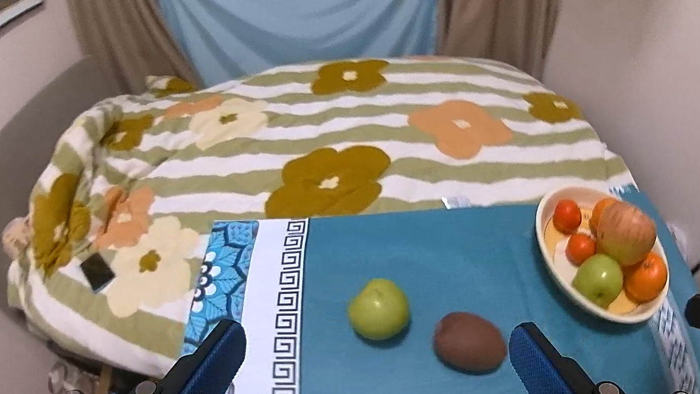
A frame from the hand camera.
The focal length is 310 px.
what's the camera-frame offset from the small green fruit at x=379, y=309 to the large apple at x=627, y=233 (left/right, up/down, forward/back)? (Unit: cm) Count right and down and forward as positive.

[+24.2, -6.1, -1.2]

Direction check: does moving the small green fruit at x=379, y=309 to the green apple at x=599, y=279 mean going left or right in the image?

right

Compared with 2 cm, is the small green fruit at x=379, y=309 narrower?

No.

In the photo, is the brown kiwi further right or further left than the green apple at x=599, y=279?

left

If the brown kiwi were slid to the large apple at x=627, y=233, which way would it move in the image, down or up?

up

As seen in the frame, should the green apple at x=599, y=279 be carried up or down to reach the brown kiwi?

down

